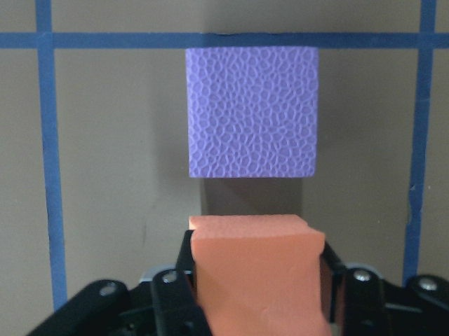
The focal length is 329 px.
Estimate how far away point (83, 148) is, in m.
0.212
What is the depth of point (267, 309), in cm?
14.6
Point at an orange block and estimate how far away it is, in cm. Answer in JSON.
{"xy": [256, 273], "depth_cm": 14.5}
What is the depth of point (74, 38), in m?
0.203
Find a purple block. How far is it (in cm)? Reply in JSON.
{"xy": [252, 111], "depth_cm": 14.9}
